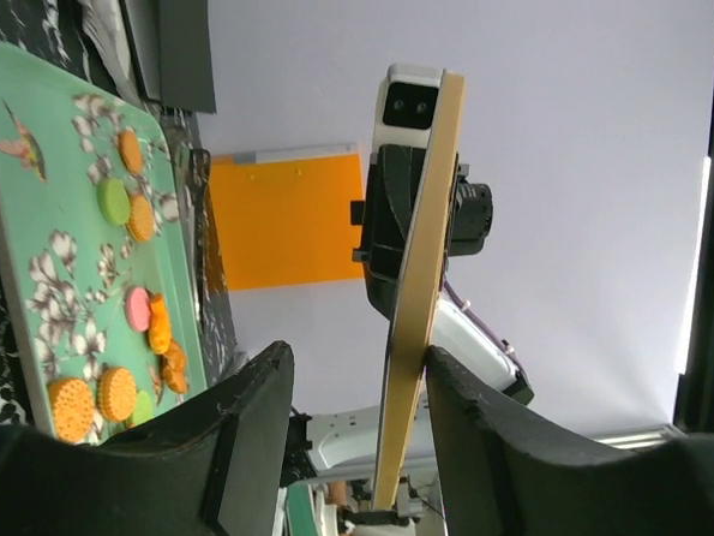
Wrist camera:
Would you need to subtract from the orange cookie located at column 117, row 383's x-coordinate to reach the centre's x?
no
Would pushing the orange cookie toward the gripper mean moving it leftward in the camera's view?
no
Pulling the mint-green tray located at column 71, row 264 toward the side edge of the photo it's closest to: left or right?
left
